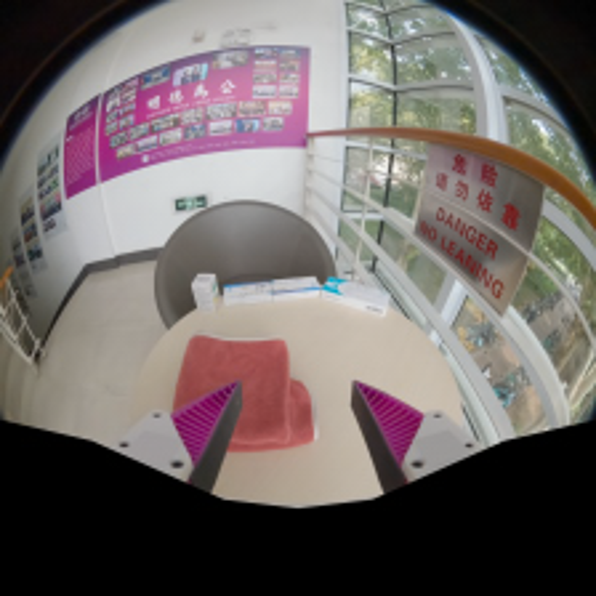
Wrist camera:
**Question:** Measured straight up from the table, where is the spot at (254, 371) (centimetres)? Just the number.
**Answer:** 4.6

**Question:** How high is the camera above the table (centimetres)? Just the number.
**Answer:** 32.9

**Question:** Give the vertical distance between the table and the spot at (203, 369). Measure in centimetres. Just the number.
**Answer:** 4.9

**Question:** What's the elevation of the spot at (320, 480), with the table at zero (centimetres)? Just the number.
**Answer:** 0.0

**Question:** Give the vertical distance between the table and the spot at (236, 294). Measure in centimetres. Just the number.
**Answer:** 1.8

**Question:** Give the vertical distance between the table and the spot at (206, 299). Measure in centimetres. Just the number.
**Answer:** 3.6

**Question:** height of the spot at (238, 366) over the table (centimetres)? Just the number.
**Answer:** 4.6

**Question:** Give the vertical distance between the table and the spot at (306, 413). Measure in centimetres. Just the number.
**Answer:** 2.4

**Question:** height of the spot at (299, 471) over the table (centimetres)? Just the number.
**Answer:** 0.0

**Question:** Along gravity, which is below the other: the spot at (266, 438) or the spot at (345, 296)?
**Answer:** spot at (345, 296)

